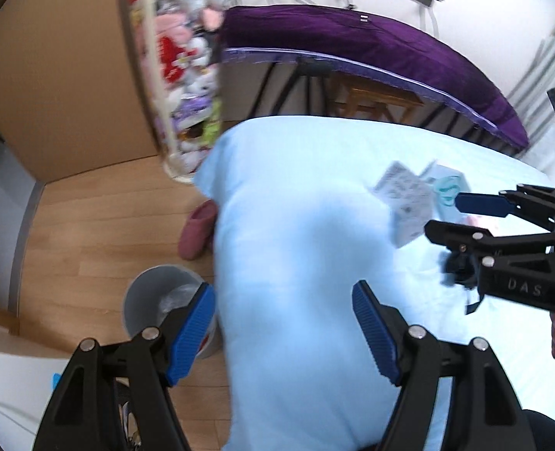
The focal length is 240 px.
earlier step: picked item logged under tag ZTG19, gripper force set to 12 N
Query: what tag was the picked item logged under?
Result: it was logged under tag ZTG19.
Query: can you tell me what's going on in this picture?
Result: black gripper fingers with blue pads reach over a light blue covered surface with a few small items on it, next to a wooden floor with a bin, and another black gripper is coming in from the right.
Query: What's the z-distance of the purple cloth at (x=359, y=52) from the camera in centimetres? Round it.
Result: 48 centimeters
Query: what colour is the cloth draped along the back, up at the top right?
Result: it's dark purple.
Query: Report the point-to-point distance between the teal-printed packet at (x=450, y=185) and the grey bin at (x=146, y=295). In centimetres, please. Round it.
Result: 73 centimeters
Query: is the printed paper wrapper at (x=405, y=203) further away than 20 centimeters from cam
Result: Yep
